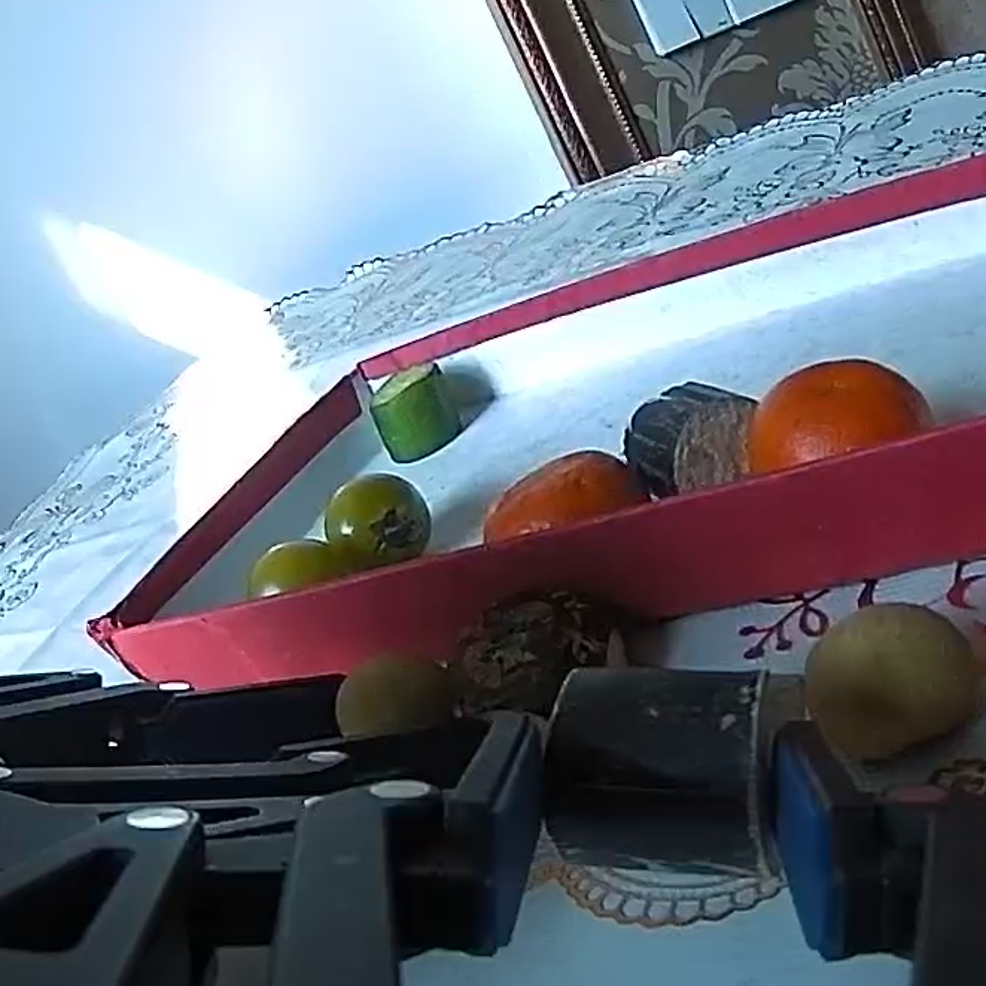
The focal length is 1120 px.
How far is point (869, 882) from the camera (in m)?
0.10
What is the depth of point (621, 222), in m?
0.65
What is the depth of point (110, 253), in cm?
95.2
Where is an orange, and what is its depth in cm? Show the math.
Location: (815, 413)
Endpoints: (749, 429), (915, 386)
Apparent span = sqrt((915 - 749)^2 + (429 - 386)^2) = 171 px
Actual span ≈ 3.9 cm
Depth = focal length * actual span / apparent span = 1120 * 3.9 / 171 = 25.5 cm
